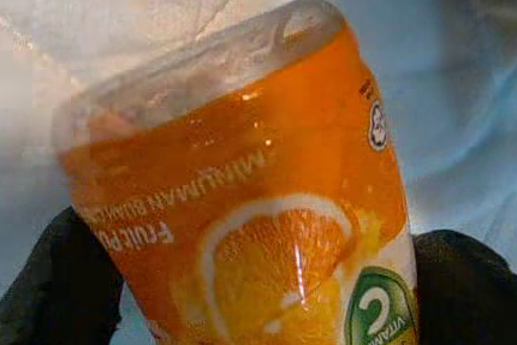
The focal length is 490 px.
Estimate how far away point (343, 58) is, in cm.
7.0
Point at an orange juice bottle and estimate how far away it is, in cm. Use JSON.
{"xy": [231, 167], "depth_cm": 6.4}
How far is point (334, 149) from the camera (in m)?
0.068
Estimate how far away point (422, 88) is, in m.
0.129
